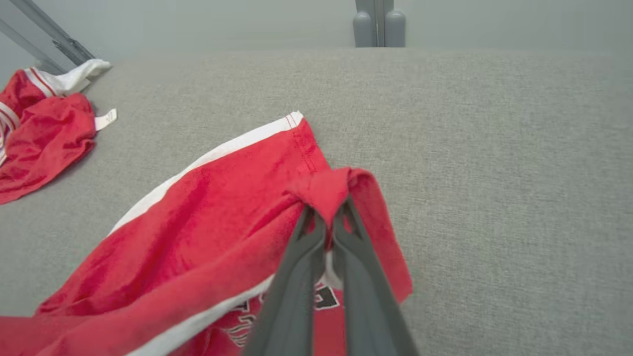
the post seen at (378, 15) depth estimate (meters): 0.558
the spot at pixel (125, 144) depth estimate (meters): 0.332
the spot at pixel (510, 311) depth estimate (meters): 0.177
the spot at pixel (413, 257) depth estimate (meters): 0.202
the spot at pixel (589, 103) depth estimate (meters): 0.233
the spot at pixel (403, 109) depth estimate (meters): 0.268
